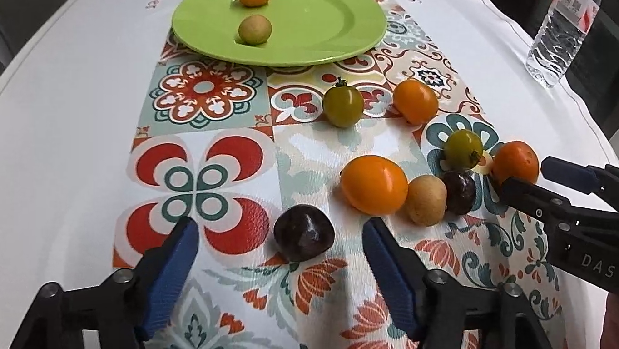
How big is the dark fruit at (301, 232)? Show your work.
True size ≈ 2.8 cm
Opposite edges: (277, 246), (328, 218)
Size in the image = √((328 - 277)² + (246 - 218)²) = 58 px
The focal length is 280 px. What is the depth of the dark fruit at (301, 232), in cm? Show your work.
Distance = focal length × true size / size in the image = 280 × 2.8 / 58 = 13.5 cm
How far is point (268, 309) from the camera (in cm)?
11.9
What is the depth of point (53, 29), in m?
0.318
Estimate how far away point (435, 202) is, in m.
0.129
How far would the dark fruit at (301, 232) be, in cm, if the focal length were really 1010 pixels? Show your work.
Distance = focal length × true size / size in the image = 1010 × 2.8 / 58 = 48.8 cm
